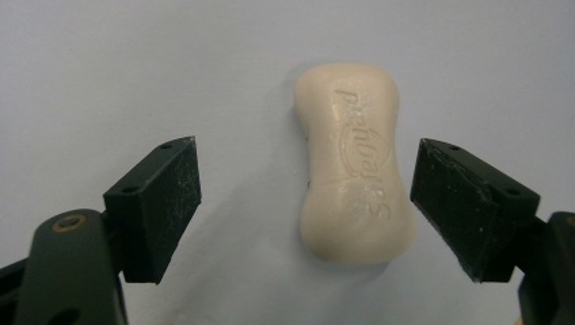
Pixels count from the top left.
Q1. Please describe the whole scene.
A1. A cream-coloured bar of soap lies on a plain, pale surface. Two dark gripper jaws are open on either side of it, and the rest of the surface is mostly empty.

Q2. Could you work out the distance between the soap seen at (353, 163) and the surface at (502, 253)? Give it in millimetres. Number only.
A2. 61

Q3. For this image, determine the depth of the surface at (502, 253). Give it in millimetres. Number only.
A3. 73

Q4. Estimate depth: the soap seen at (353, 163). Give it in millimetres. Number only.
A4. 123

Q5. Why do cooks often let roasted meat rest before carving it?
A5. Resting helps the meat keep more of its juices when it is cut.

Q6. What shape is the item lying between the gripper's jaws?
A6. It is a rounded bar that narrows in the middle, a bit like an hourglass.

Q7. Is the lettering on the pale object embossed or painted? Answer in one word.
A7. Embossed

